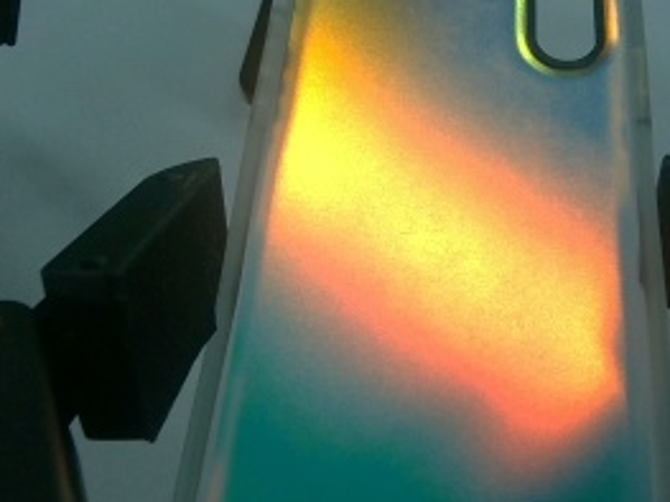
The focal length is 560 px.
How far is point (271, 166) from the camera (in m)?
0.09
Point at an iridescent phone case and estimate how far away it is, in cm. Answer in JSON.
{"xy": [439, 375], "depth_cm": 7.9}
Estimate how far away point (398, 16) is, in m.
0.10
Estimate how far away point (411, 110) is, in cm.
9.3
